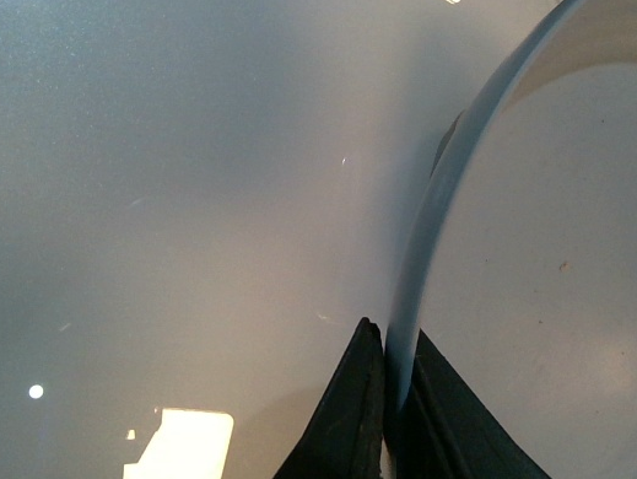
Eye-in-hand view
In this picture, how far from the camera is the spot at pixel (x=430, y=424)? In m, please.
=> 0.072 m.
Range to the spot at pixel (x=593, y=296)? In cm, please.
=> Estimated at 13.8 cm.
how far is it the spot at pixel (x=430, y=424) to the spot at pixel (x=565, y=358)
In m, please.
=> My estimate is 0.083 m.
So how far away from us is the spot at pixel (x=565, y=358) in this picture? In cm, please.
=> It's 13.5 cm away.
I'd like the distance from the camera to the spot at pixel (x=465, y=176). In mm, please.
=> 81 mm or so.
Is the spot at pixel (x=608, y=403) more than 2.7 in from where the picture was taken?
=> yes
